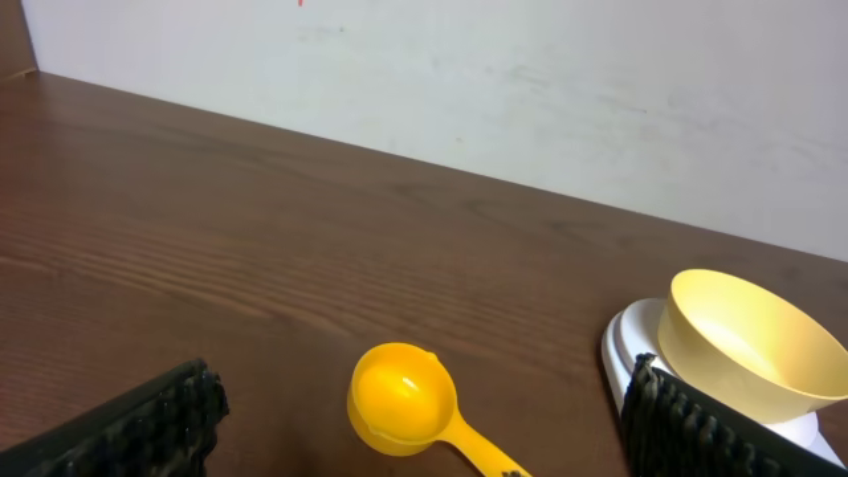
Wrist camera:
- The handle: lateral and vertical shift needed to align the TCP? Use a full sentence.
- To aim the arm at the handle, jog it 3.1 cm right and 14.2 cm down.
- Estimate the gripper-frame move that brings the fingertips to the scoop @ x=404, y=416. Use a full sentence.
- Expressed in the hand's own frame, the displacement to the scoop @ x=404, y=416 is 1.4 cm left, 14.5 cm down and 12.1 cm forward.
- Report the distance the handle lies ahead of the fingertips along the gripper's heading. Use a full sentence.
- The along-axis distance from the fingertips to the handle works out to 9.4 cm.
- left or right for the scale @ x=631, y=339
Use a full sentence.
- To bring the tool in line with the scale, nudge it right.
- how far till the fingertips are even with the scale
Use a full sentence.
- The remaining forward travel before the fingers are even with the scale is 19.2 cm.
